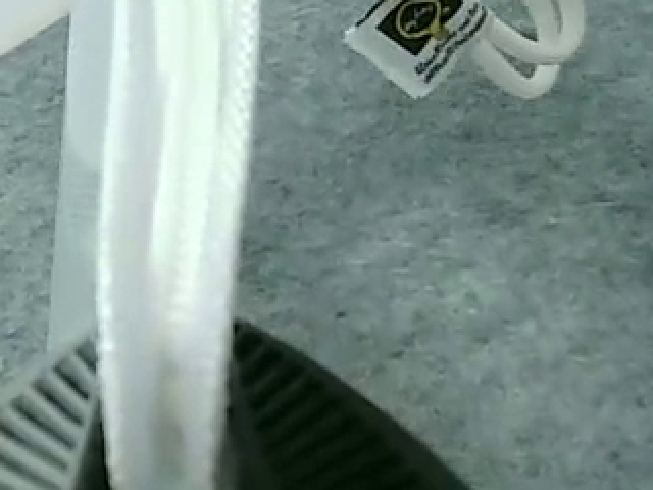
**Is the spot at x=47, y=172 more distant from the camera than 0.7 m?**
no

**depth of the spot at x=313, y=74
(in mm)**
about 352 mm

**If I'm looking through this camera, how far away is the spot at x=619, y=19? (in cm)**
about 33.9 cm

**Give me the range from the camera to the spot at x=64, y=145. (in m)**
about 0.359 m

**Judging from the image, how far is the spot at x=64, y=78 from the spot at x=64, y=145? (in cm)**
about 4.4 cm

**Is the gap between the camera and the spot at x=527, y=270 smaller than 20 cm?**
no

